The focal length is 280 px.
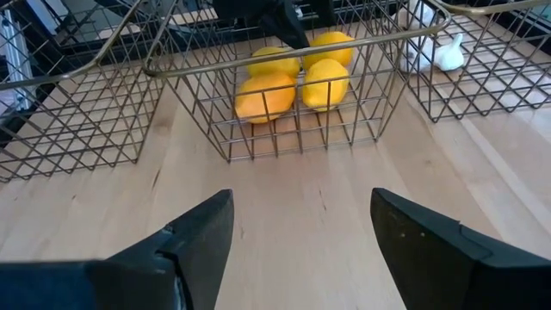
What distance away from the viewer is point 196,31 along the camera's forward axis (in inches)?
19.14

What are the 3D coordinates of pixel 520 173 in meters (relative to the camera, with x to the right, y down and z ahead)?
(0.212, 0.017, 0.239)

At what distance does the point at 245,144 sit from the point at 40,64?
430mm

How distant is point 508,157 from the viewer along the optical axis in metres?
0.25

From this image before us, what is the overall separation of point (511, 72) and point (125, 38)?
1.951 feet

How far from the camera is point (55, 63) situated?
488 mm

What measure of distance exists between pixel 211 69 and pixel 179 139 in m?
0.16

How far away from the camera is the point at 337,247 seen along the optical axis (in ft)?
0.71

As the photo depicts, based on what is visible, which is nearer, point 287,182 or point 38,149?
point 287,182

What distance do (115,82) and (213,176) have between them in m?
0.30

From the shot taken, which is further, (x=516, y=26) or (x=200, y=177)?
(x=516, y=26)

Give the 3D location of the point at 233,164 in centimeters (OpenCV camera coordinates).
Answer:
(-4.3, 1.1, 29.3)

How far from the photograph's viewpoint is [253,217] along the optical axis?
247 mm

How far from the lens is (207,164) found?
297mm

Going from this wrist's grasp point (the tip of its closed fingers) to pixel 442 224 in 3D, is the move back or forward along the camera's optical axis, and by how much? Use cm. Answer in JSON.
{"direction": "back", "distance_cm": 3.7}

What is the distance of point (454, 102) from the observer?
12.30 inches

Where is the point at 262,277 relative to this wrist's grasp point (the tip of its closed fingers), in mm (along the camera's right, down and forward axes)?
(-20, 75, 101)

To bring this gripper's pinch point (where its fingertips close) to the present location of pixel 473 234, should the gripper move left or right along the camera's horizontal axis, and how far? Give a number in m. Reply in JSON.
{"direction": "right", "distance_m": 0.038}

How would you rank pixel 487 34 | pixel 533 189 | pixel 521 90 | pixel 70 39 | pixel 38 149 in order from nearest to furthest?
pixel 533 189, pixel 521 90, pixel 38 149, pixel 487 34, pixel 70 39

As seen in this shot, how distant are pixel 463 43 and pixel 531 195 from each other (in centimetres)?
25.6

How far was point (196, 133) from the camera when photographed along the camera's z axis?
334mm

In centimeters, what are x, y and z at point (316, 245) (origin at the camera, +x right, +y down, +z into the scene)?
(3.2, 7.3, 22.1)

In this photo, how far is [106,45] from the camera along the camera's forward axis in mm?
236

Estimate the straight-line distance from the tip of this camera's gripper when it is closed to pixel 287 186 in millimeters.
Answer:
156

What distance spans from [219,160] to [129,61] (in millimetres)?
301

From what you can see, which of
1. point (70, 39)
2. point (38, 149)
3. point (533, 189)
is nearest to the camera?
point (533, 189)

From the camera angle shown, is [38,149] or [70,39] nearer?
[38,149]
